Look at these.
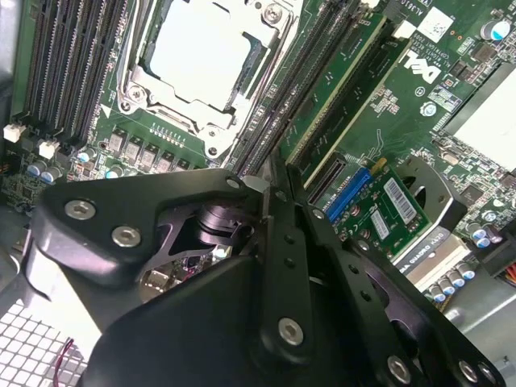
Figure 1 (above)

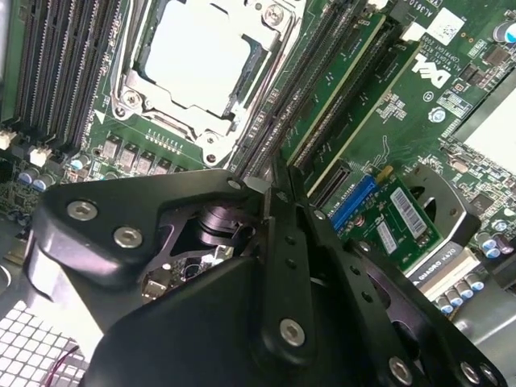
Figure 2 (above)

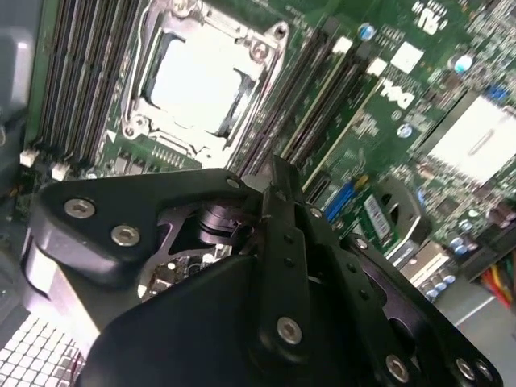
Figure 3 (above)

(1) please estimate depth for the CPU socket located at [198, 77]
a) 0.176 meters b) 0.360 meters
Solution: a
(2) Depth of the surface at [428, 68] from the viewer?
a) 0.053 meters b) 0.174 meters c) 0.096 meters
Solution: b
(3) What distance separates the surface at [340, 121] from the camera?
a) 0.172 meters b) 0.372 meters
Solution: a
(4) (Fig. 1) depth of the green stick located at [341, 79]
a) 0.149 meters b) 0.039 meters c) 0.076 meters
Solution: a
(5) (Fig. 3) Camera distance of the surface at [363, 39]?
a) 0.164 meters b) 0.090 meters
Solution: a
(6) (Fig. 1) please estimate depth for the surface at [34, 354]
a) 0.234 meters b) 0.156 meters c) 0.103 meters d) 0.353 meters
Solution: d
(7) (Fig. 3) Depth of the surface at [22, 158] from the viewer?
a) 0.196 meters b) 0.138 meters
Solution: a
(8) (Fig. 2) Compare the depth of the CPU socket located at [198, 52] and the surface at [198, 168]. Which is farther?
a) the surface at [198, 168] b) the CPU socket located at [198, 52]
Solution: a
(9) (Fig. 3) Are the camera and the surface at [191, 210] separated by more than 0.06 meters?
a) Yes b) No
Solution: a
